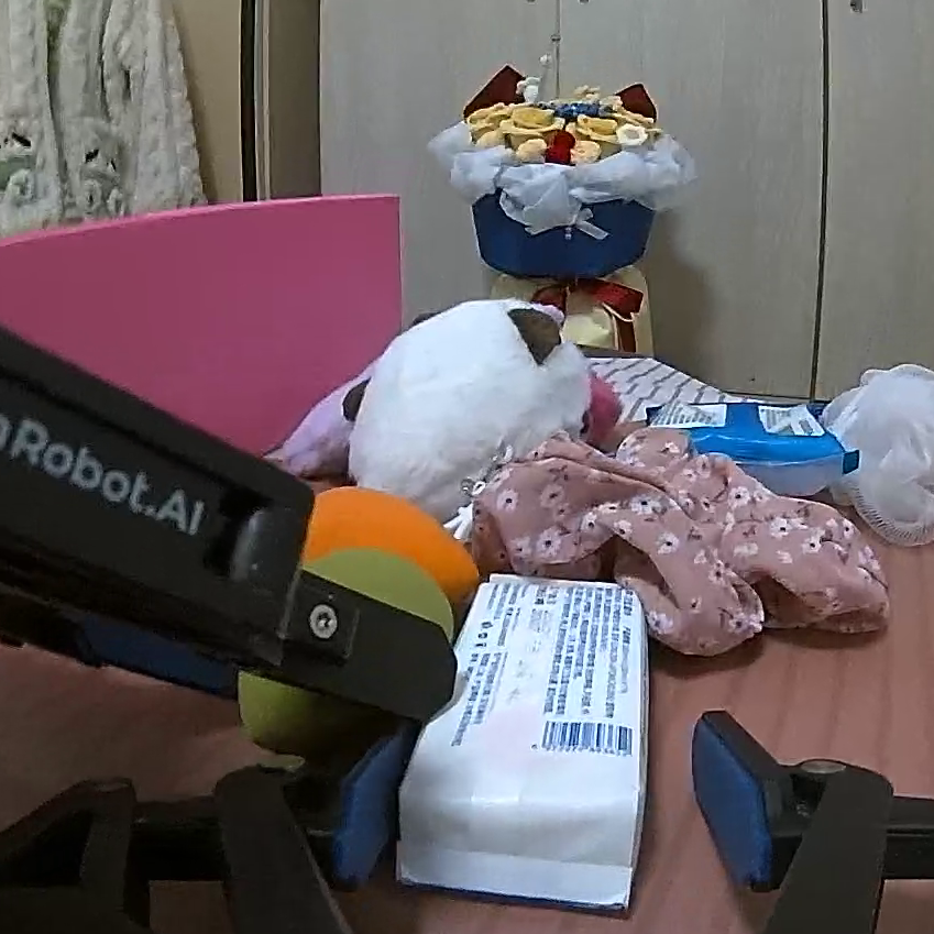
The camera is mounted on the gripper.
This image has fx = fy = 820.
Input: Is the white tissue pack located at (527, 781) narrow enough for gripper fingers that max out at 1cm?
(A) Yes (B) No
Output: (B)
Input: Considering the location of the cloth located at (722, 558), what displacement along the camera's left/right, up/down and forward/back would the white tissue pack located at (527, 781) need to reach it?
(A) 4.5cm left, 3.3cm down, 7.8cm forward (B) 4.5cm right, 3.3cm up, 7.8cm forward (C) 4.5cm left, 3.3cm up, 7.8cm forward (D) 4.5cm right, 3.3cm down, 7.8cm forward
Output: (B)
